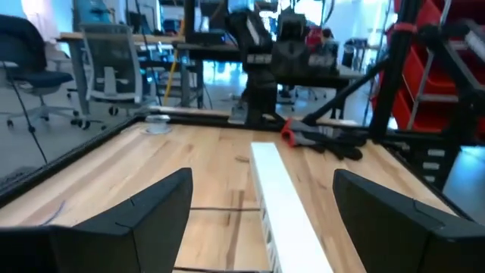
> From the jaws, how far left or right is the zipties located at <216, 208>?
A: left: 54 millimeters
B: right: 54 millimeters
A
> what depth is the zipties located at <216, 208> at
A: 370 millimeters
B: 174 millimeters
A
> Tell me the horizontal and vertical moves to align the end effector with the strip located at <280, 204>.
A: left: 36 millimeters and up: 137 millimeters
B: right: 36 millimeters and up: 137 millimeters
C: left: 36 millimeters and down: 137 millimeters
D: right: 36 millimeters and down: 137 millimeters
D
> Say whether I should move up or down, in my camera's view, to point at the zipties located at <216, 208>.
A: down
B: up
A
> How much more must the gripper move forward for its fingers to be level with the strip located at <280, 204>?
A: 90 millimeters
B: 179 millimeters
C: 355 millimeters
B
